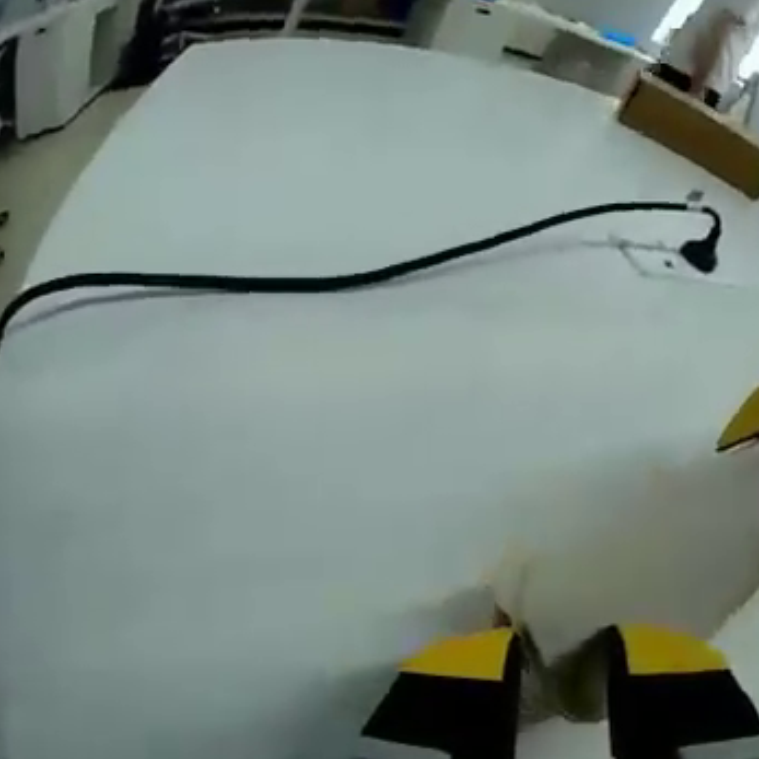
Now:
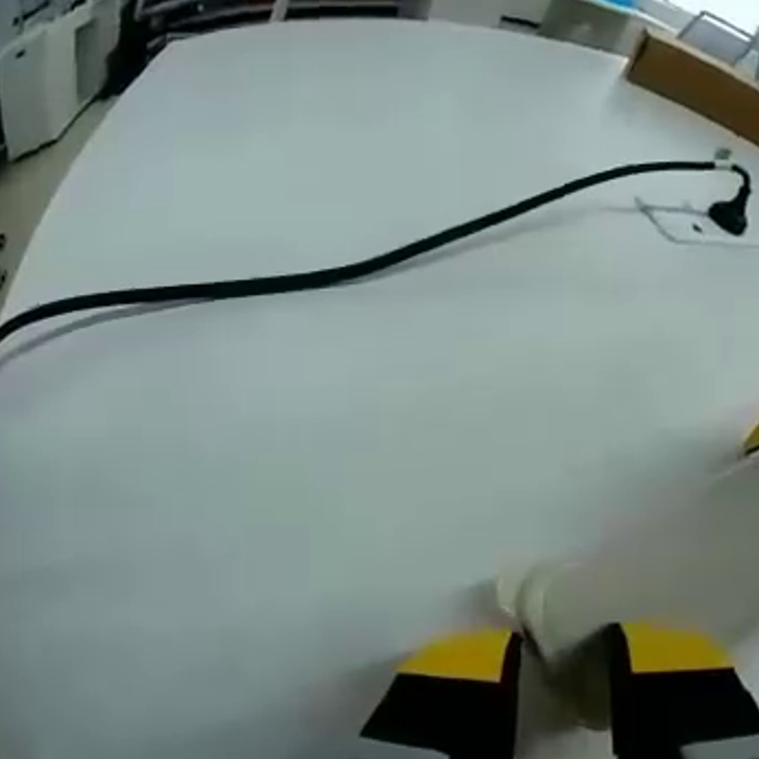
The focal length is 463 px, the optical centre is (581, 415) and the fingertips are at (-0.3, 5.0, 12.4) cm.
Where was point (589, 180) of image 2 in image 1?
[571, 215]
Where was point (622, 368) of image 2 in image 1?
[591, 381]
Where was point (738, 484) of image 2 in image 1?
[708, 485]
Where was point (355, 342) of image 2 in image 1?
[356, 340]
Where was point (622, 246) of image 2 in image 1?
[599, 277]
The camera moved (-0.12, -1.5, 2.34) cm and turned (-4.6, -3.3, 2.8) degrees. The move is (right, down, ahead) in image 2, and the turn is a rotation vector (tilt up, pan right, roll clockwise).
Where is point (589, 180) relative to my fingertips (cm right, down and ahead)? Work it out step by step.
In image 1: (571, 215)
Lens distortion: too large to triangulate
Estimated depth ~ 25.3 cm
Right of the camera ~ 0.5 cm
Down from the camera ~ -14.1 cm
Offset = (right, down, depth) - fingertips = (0.5, -14.1, 25.3) - (-0.3, 5.0, 12.4) = (0.8, -19.1, 12.9) cm
If I closed now, would that point be between the fingertips? no
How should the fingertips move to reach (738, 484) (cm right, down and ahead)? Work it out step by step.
In image 1: (708, 485)
Lens distortion: small
Without the rotation = (708, 485) rotated by (4.6, 3.3, -2.8) degrees = (738, 441)
Disparity in y = 441 - 484 = -43 px
Pixels from centre = 441 - 415 = 26 px
Depth = (focal length * move down - pixels from centre * move ahead) / disparity = (463 * (-1.5) - 26 * 2.34) / (-43) = (-694.5 - 60.84) / (-43) = -755.34 / (-43) = 17.6 cm
Right of the camera ~ 6.3 cm
Down from the camera ~ 2.8 cm
Offset = (right, down, depth) - fingertips = (6.3, 2.8, 17.6) - (-0.3, 5.0, 12.4) = (6.6, -2.2, 5.2) cm
If I closed now, would that point be between the fingertips? no
